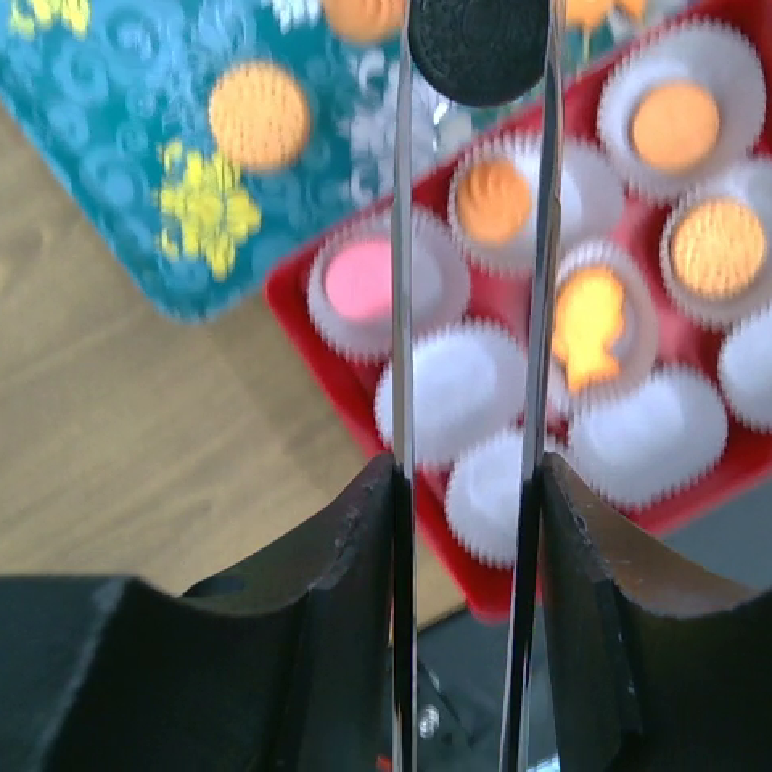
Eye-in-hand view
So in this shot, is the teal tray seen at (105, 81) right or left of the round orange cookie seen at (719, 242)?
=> left
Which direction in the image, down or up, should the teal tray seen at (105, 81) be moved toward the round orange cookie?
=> down
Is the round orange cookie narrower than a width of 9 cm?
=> Yes.
